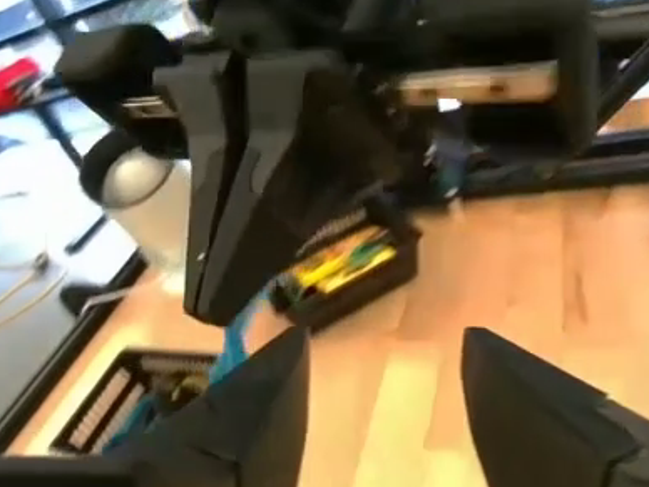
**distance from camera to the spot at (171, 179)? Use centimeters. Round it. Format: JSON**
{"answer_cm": 57}

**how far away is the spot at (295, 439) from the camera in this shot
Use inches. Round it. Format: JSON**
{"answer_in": 3}

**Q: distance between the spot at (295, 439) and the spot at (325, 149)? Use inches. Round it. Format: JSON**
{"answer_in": 4}

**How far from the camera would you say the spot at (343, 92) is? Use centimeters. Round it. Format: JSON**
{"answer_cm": 16}

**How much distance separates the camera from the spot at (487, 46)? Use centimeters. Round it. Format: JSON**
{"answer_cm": 14}

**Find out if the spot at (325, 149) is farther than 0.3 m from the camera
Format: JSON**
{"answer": false}

